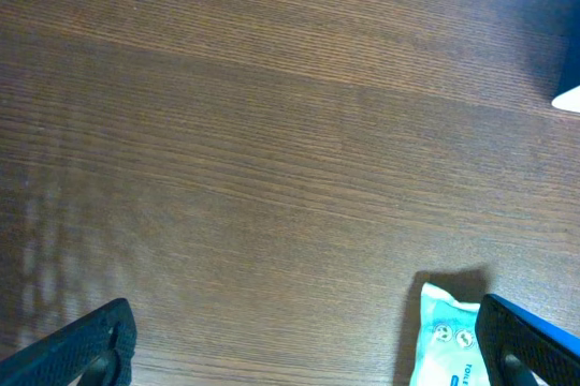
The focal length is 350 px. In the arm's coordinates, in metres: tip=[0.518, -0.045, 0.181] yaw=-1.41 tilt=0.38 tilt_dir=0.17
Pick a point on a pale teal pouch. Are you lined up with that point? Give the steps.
Pale teal pouch: pixel (449, 362)
Spot straight below the gripper: (308, 216)
Gap right in the image ≈ 0.110 m
Gap up in the image ≈ -0.110 m
Image right, in the arm's axes = (cos(yaw), sin(yaw)) = (cos(-1.41), sin(-1.41)) = (0.160, -0.987)
Image up, in the arm's axes = (-sin(yaw), cos(yaw)) = (0.987, 0.160)
Move = gap right · image right + gap up · image up = 0.110 · (0.160, -0.987) + (-0.110) · (0.987, 0.160) = (-0.091, -0.126) m
Target = tip + move = (0.518, -0.045) + (-0.091, -0.126) = (0.427, -0.171) m
Length of the move = √((-0.091)² + (-0.126)²) = 0.155 m
Lined up (within 0.02 m)? 0.155 ≥ 0.02, so no
